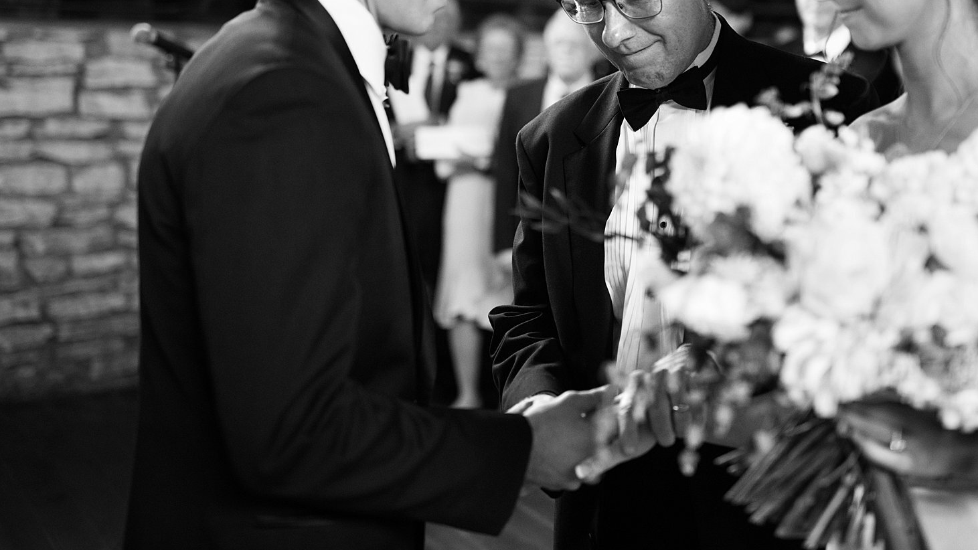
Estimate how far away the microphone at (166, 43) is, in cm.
428.9
